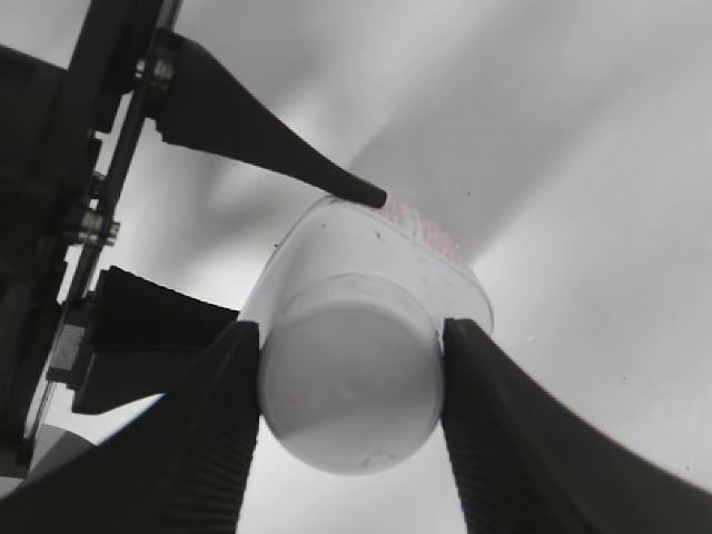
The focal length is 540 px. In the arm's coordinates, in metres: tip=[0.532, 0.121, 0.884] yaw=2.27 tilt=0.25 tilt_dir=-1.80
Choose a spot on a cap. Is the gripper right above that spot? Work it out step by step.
Cap: pixel (350, 384)
Spot straight below the gripper: (353, 361)
Error right in the picture ≈ 0.001 m
Error up in the picture ≈ 0.001 m
Picture right, in the arm's axes = (cos(yaw), sin(yaw)) = (cos(2.27), sin(2.27)) = (-0.644, 0.765)
Picture up, in the arm's axes = (-sin(yaw), cos(yaw)) = (-0.765, -0.644)
Move = error right × picture right + error up × picture up = 0.001 × (-0.644, 0.765) + 0.001 × (-0.765, -0.644) = (-0.001, 0.000) m
New position = tip + move = (0.532, 0.121) + (-0.001, 0.000) = (0.531, 0.121) m
Length of the move = √((-0.001)² + 0.000²) = 0.001 m
Lined up (within 0.02 m)? 0.001 < 0.02, so yes
